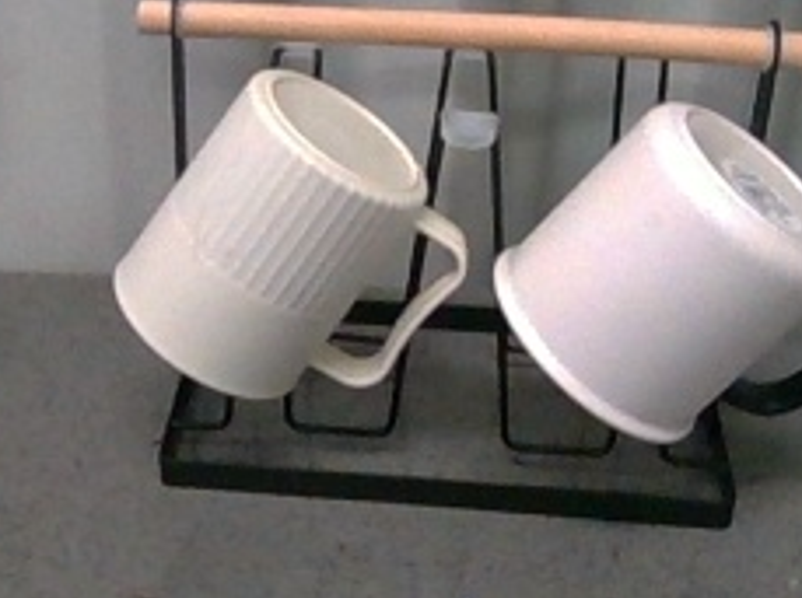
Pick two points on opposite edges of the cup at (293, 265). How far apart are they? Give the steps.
Physical span ≈ 11.5 cm
Edges: (207, 386), (390, 130)
Span in the image = √((390 - 207)² + (386 - 130)²) = 315 px
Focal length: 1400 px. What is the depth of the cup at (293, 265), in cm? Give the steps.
Distance = focal length · physical span / span in the image = 1400 · 11.5 / 315 = 51.1 cm
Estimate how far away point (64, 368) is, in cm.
63.4
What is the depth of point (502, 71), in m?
0.559
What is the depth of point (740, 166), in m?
0.479
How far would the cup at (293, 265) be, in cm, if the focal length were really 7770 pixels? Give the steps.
Distance = focal length · physical span / span in the image = 7770 · 11.5 / 315 = 283.7 cm
